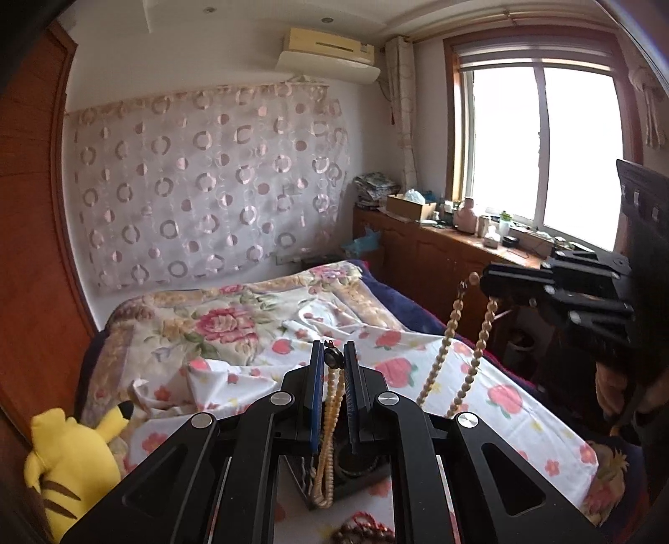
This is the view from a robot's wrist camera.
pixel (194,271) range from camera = 1.83m
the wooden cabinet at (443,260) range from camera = 1.55m
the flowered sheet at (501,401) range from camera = 0.36m
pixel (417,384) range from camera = 0.42m
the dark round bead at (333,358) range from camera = 0.12m
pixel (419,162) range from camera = 1.98m
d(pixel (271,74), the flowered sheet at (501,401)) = 2.30m
